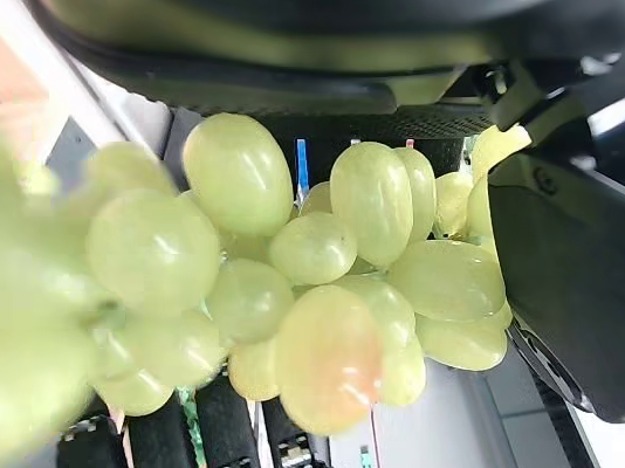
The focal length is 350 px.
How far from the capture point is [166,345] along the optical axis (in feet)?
0.245

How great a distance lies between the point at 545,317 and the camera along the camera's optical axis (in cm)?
6.8

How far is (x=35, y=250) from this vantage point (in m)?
0.067

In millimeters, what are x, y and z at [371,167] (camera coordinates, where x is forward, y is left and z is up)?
(78, -13, 15)

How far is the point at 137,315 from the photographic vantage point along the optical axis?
74mm

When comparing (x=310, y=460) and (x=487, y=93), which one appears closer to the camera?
(x=487, y=93)

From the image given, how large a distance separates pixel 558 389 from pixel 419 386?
0.034 m

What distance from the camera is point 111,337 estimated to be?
74mm

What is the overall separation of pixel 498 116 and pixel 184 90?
2.22 inches

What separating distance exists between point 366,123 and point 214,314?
0.056 meters

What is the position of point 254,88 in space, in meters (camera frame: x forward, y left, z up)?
(0.062, 0.009, 0.025)

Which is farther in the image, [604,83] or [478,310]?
[478,310]

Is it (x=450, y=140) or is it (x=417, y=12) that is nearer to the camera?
(x=417, y=12)

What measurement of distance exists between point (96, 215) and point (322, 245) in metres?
0.043

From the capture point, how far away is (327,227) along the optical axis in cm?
7.9

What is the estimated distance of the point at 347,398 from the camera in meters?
0.068

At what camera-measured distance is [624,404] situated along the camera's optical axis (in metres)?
0.063

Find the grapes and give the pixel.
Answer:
(307, 295)
